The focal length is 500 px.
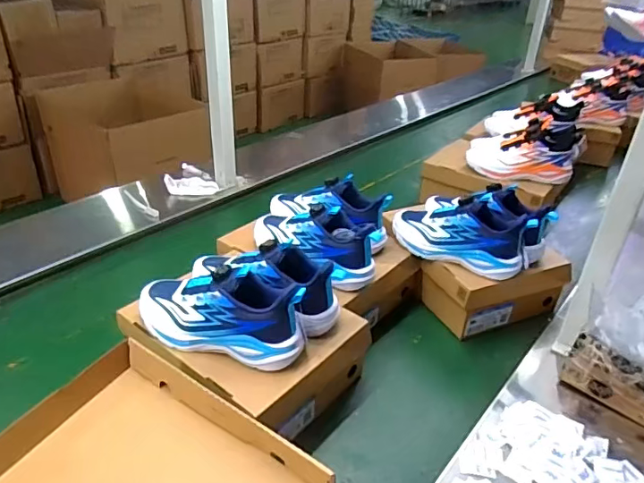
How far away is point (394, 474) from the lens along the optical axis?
0.673 meters

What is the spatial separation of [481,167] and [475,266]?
48.3 centimetres

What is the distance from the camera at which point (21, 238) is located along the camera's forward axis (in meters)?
1.095

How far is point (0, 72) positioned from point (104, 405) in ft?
8.106

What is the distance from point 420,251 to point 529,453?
38.3 centimetres

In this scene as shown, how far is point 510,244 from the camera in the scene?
0.866m

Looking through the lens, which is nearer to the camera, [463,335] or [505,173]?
[463,335]

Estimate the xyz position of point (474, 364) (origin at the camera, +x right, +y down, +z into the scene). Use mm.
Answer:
(263, 212, 869)

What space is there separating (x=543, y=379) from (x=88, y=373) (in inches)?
26.79

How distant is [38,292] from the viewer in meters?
0.956

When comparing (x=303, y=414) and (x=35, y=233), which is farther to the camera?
(x=35, y=233)

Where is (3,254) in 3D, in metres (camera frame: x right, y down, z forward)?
(-0.671, 0.027, 1.061)

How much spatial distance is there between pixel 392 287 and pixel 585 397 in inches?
13.70

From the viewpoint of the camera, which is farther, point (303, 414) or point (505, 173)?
point (505, 173)

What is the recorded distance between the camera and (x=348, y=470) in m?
0.675

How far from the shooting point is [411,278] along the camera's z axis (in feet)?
3.192

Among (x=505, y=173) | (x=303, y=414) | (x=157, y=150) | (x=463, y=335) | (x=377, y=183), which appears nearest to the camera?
(x=303, y=414)

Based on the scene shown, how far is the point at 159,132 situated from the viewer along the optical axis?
232.1 cm

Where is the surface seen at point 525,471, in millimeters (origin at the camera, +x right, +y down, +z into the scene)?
(263, 297, 651)

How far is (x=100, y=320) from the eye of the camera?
94.3 cm

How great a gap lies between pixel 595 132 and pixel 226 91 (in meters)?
1.122

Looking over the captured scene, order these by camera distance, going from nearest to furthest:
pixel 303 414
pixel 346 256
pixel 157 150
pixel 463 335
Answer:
pixel 303 414
pixel 346 256
pixel 463 335
pixel 157 150

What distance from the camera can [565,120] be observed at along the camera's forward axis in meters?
1.468
